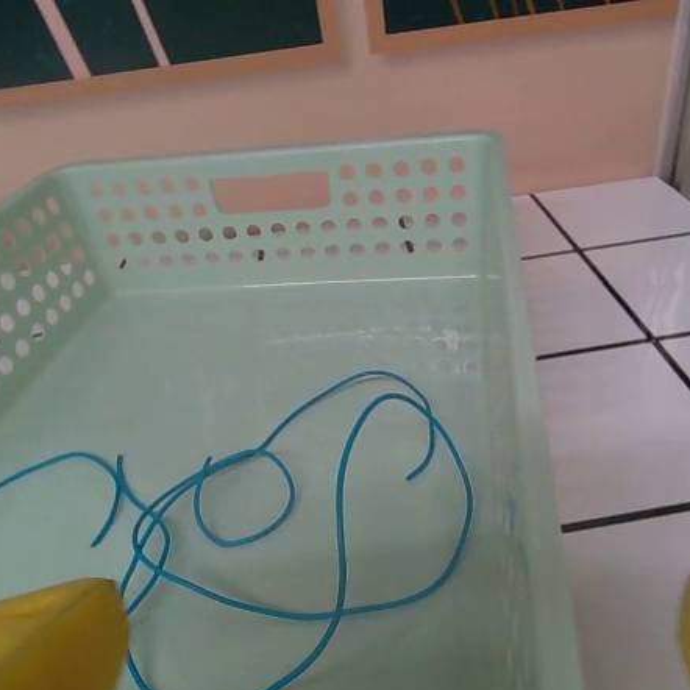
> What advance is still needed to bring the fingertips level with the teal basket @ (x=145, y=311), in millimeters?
approximately 272 millimeters
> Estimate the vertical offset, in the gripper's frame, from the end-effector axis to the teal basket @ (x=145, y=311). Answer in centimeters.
down: 5.2 centimeters
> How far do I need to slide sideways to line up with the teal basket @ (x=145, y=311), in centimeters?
left: 14.6 centimeters
